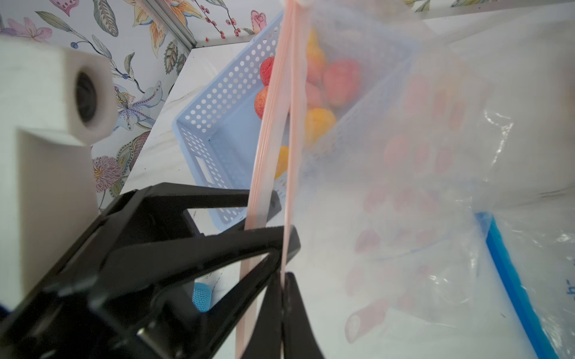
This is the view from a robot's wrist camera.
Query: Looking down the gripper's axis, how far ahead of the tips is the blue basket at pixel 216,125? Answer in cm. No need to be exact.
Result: 37 cm
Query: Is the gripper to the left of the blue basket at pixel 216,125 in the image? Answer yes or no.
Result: no
